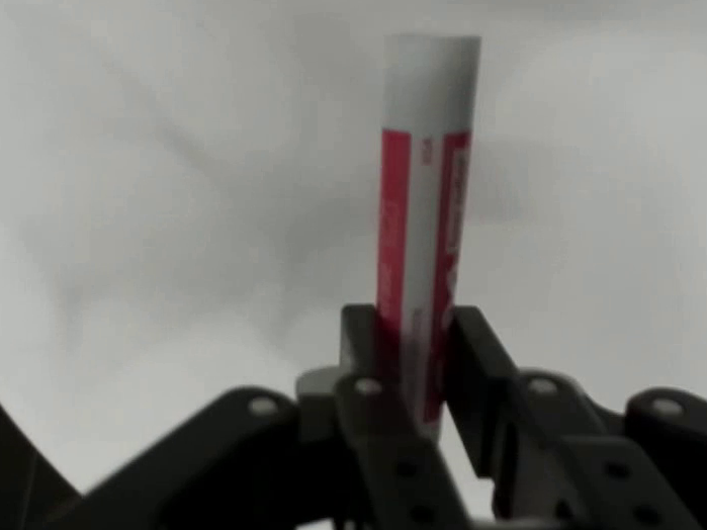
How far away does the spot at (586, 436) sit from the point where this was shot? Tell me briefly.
11.2 cm, roughly.
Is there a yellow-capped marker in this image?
No
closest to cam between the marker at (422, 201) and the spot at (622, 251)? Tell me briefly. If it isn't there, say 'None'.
The marker at (422, 201), it seems.
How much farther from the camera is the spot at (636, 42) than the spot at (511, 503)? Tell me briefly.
13.6 cm farther.
